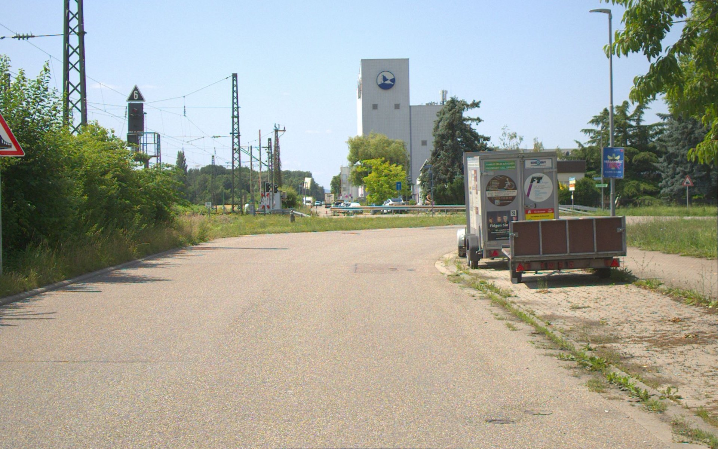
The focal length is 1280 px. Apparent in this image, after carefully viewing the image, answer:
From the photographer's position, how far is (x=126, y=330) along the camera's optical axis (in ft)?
46.6

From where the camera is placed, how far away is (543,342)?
1348cm

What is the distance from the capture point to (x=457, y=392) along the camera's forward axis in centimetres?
1000

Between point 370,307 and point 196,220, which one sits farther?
point 196,220

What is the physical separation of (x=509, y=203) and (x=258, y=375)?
16310 mm

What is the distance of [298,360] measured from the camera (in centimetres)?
1177

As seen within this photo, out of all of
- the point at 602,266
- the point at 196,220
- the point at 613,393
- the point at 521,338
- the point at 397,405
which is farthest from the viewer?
the point at 196,220

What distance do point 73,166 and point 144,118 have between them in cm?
3254

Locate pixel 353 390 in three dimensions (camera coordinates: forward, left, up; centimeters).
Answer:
(1005, 2, -133)

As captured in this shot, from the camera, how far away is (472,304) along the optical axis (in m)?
18.2

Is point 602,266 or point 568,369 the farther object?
point 602,266

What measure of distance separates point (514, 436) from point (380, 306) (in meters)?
9.80

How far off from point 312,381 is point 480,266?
16.8 m

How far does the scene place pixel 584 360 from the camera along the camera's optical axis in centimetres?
1208

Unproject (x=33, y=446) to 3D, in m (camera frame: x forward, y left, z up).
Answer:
(7.77, 1.96, -1.36)

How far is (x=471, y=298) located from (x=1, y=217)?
325 inches

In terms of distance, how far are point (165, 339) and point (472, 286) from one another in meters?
9.31

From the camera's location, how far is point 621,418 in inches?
350

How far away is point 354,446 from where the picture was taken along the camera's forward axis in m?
7.77

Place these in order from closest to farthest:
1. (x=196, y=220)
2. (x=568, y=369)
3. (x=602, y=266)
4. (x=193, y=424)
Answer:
(x=193, y=424) → (x=568, y=369) → (x=602, y=266) → (x=196, y=220)

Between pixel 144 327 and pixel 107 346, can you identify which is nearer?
pixel 107 346

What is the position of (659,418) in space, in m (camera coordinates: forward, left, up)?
(8.91, -2.10, -1.37)

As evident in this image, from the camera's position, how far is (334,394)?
9807mm
